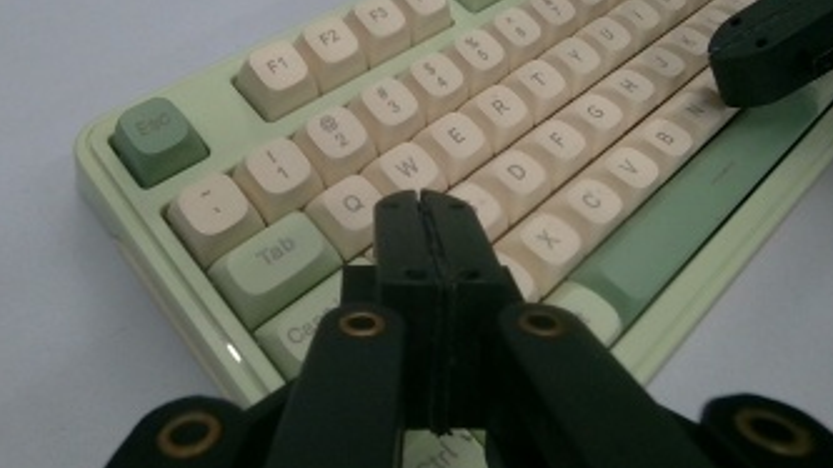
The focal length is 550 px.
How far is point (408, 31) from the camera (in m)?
0.172
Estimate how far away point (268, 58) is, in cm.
15.2
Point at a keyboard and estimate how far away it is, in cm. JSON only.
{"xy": [501, 86], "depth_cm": 16.4}
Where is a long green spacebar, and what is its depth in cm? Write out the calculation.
Pixel: (641, 256)
Edge pixels: (676, 176), (722, 222)
Size in pixels = √((722 − 676)² + (222 − 176)²) = 65 px
Physical size ≈ 1.7 cm
Distance = focal length × physical size ÷ size in pixels = 550 × 1.7 ÷ 65 = 14.4 cm
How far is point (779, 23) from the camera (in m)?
0.148
